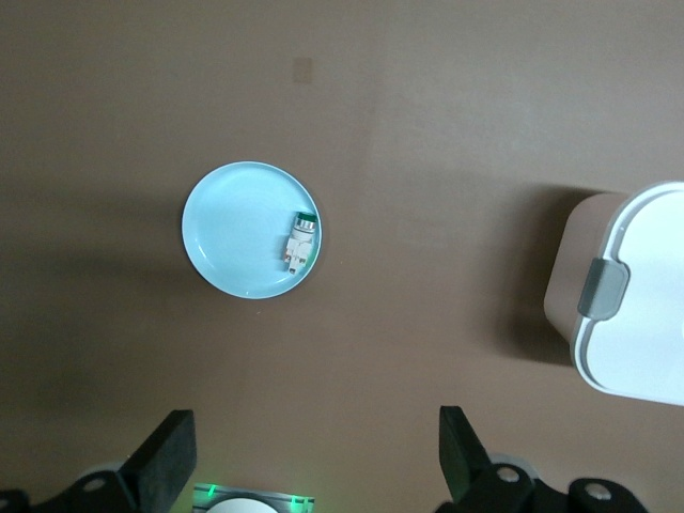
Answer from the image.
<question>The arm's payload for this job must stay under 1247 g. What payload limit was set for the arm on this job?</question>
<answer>Under 1247 g</answer>
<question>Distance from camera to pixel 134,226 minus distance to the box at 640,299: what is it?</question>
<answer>5 inches</answer>
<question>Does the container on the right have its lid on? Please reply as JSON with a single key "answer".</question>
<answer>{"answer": "yes"}</answer>
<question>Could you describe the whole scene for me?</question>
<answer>A round light blue plate sits on a plain brownish surface, with a small white-and-green item resting on it. On the right, partly out of view, is a container with a white lid and a grey latch. Dark gripper parts show along the bottom edge, with some green light between them.</answer>
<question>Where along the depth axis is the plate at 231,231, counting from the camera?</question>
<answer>22 inches</answer>
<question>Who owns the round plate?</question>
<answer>Can't tell from the photo.</answer>
